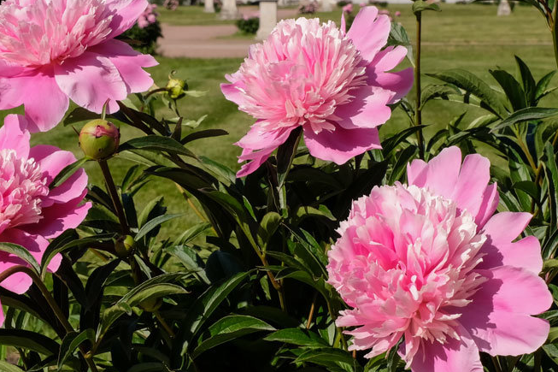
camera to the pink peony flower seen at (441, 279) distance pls Roughly 75.8 centimetres
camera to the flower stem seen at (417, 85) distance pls Roughly 78.4 centimetres
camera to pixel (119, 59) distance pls Roughly 77.2 centimetres
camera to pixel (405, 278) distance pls Roughly 75.9 centimetres
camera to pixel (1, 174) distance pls Roughly 76.8 centimetres
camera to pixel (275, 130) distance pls Roughly 77.0 centimetres
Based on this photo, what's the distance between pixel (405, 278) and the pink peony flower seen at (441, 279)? Roughly 2.3 centimetres
